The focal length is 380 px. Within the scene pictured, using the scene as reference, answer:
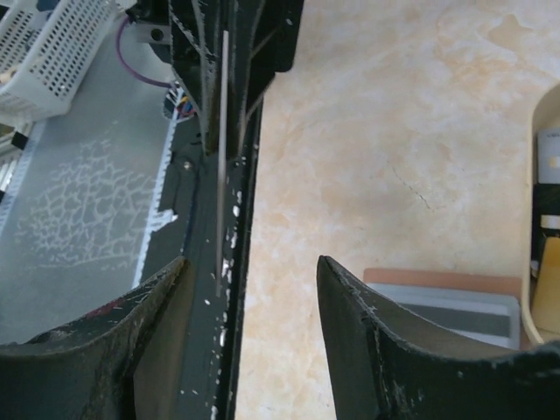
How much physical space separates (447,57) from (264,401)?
1.104 ft

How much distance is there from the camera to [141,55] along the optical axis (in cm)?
62.9

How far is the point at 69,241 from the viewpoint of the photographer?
1.630ft

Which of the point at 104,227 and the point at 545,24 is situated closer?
the point at 545,24

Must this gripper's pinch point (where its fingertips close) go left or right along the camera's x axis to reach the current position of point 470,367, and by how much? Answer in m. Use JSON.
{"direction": "right", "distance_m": 0.032}

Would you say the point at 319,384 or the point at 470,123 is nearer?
the point at 319,384

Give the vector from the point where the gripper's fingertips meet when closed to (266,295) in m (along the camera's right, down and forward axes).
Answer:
(-0.002, 0.053, 0.183)

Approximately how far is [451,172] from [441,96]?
0.256 ft

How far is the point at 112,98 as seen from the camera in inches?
24.28

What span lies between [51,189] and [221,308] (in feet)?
1.339

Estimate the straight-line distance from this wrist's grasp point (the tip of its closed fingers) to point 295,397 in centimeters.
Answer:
18.1

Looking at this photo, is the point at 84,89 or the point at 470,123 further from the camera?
the point at 84,89

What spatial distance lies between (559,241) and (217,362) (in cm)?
26.6

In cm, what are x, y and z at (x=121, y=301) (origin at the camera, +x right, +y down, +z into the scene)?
(-4.1, 2.4, 9.6)

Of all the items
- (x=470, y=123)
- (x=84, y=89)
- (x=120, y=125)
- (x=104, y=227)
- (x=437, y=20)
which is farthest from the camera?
(x=84, y=89)

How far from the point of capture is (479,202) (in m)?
0.282

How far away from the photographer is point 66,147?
2.029 ft

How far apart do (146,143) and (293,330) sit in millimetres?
339

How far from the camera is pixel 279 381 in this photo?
29.3cm

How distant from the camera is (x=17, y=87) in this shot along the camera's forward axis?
1.909 feet

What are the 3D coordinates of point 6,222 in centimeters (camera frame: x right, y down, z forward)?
(-45.6, 2.1, 60.6)

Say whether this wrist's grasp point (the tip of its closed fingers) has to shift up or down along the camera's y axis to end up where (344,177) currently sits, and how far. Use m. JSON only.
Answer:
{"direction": "up", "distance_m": 0.051}

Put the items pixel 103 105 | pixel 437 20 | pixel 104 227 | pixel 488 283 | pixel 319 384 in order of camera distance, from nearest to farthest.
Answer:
pixel 488 283
pixel 319 384
pixel 437 20
pixel 104 227
pixel 103 105

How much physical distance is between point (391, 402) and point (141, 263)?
39.0 centimetres

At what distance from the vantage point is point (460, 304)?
0.801ft

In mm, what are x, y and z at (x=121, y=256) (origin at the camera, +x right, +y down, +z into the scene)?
(-186, 55, 434)

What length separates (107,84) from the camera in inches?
25.57
